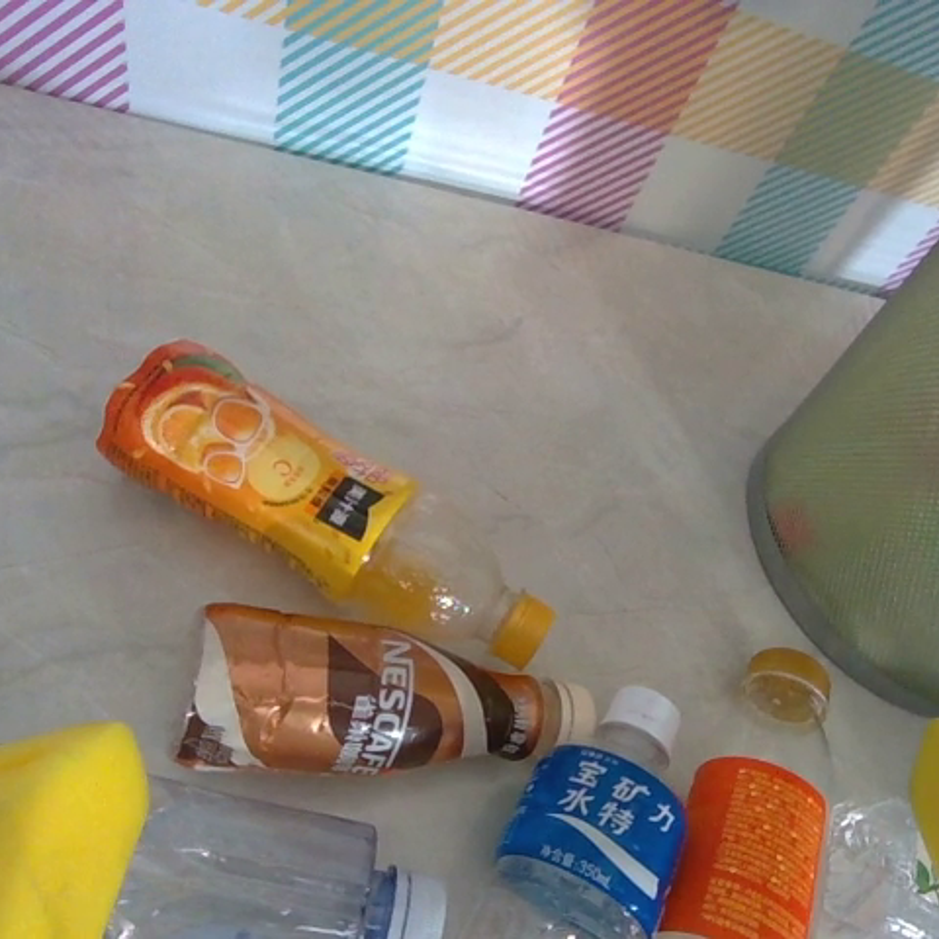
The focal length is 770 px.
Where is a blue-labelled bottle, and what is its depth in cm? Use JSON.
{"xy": [589, 830], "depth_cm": 26.5}
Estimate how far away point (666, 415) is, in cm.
49.2
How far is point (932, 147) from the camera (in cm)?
57.5
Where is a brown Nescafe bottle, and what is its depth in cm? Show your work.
Pixel: (366, 715)
Endpoints: (380, 772), (402, 633)
Span in pixels = √((402 - 380)² + (772 - 633)²) = 141 px
Real span ≈ 5.0 cm
Depth = focal length · real span / span in pixels = 770 · 5.0 / 141 = 27.3 cm
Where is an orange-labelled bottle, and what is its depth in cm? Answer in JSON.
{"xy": [738, 842], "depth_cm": 28.8}
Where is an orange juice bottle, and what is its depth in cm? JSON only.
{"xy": [251, 460], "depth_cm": 30.9}
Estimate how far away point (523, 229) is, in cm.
55.1
